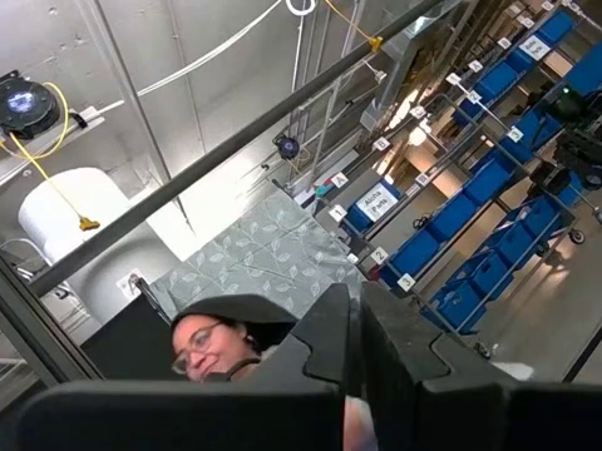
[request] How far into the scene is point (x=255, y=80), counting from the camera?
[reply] 3.119 m
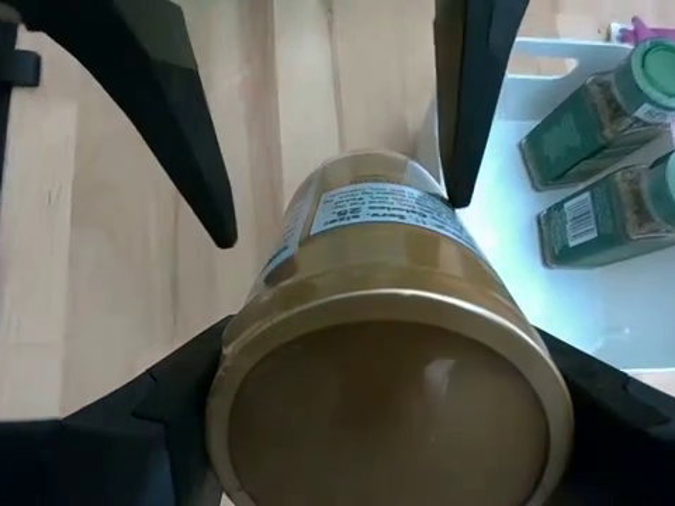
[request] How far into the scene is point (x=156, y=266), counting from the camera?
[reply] 0.293 m
